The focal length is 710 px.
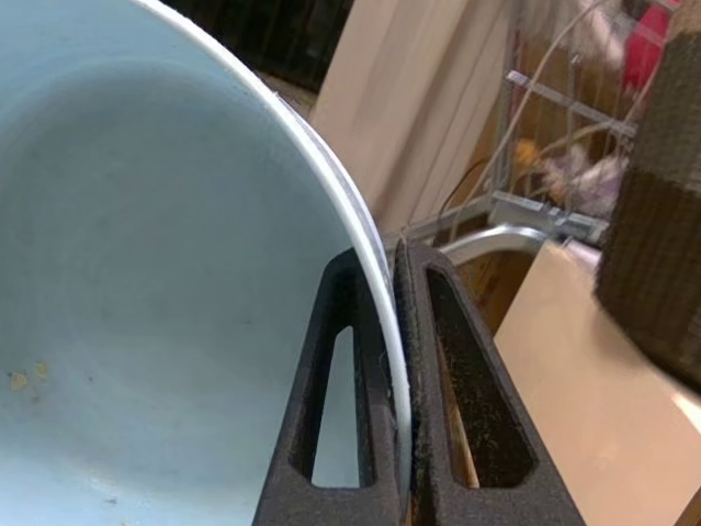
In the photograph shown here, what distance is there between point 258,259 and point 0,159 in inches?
2.39

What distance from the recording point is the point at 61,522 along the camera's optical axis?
163mm

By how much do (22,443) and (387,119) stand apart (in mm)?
1546

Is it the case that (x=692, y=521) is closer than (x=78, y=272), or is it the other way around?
(x=78, y=272)

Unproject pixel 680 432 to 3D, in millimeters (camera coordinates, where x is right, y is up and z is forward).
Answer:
(259, -134, 559)

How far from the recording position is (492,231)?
1.041 meters

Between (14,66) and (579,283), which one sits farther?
(579,283)

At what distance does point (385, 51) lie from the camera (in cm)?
164.8

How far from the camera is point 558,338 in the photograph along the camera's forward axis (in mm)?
849

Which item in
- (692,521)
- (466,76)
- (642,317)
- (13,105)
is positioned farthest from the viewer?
(466,76)

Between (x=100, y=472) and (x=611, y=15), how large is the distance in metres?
1.094

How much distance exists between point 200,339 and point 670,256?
1.739 feet

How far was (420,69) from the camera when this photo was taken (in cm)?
161.9

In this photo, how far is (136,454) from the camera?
17.7 cm

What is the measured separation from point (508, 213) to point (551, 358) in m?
0.266

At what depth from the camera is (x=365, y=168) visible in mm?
1678

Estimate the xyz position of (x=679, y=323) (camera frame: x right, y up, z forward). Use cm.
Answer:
(27.4, -5.1, 59.6)

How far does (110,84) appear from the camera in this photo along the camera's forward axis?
0.479 feet

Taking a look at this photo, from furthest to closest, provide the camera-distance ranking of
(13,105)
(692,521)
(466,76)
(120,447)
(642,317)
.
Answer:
(466,76) > (642,317) > (692,521) > (120,447) > (13,105)

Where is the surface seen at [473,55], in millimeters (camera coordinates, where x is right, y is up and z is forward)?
(266, 449, 1577)

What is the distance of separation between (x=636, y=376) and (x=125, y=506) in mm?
573

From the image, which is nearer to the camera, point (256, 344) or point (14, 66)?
point (14, 66)

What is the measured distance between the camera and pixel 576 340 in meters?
0.797
